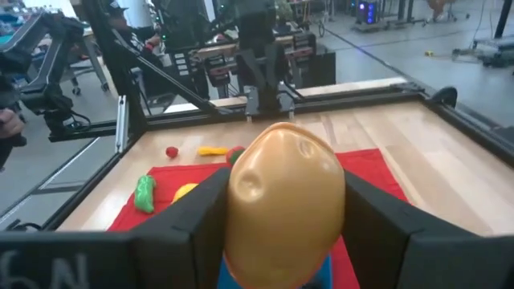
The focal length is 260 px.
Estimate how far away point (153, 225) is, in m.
0.062
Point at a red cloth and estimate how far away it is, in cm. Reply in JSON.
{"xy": [363, 161], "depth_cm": 45.5}
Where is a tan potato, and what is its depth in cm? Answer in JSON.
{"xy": [286, 184], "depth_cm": 8.3}
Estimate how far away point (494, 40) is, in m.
3.403
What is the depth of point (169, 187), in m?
0.473
